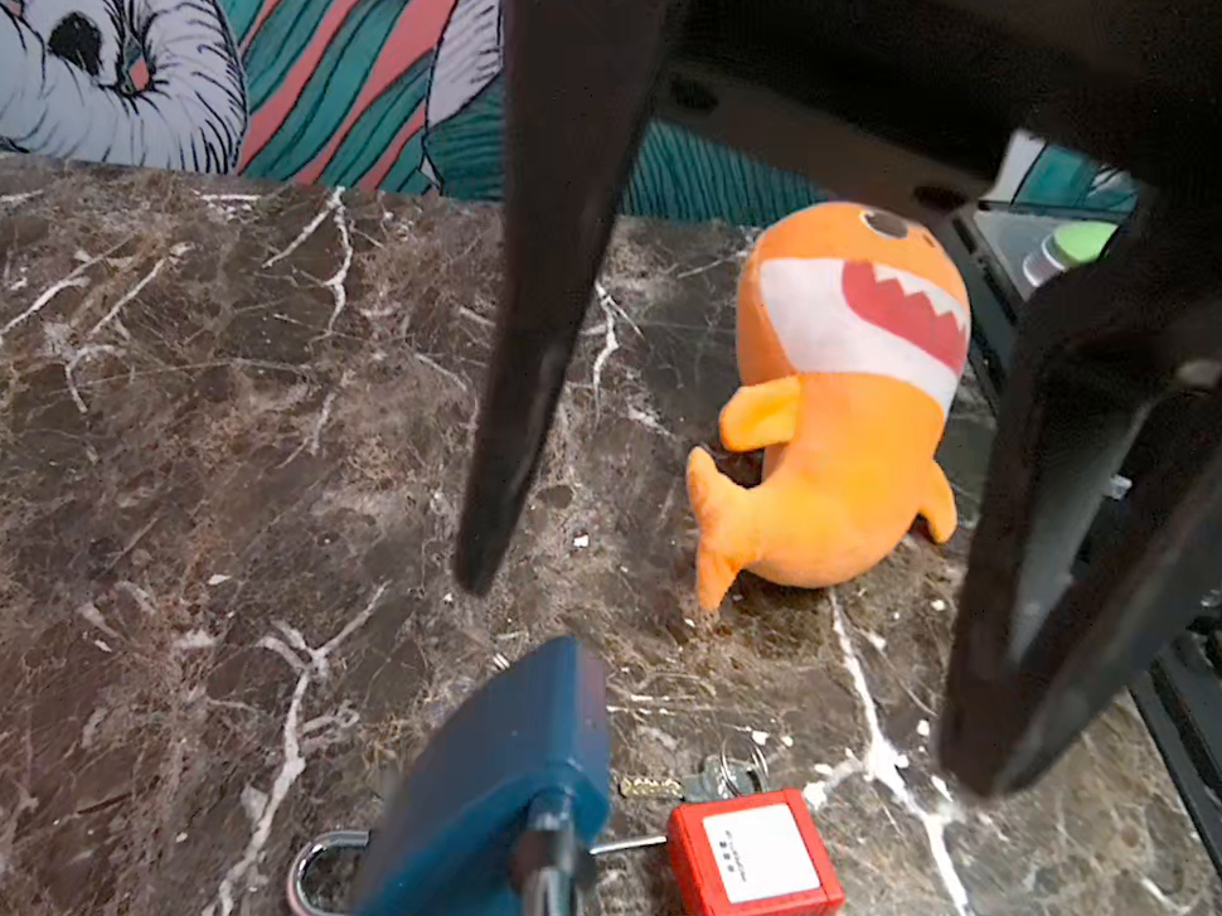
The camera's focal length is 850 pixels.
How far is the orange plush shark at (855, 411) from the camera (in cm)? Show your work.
Real size ≈ 9.5 cm
Edge pixels: (726, 403), (946, 417)
Size in pixels = sqrt((946 - 726)^2 + (417 - 403)^2) = 220 px
Depth = focal length * real size / size in pixels = 850 * 9.5 / 220 = 36.7 cm
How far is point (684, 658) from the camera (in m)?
0.35
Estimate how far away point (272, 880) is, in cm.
27.4
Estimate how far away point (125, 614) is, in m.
0.34
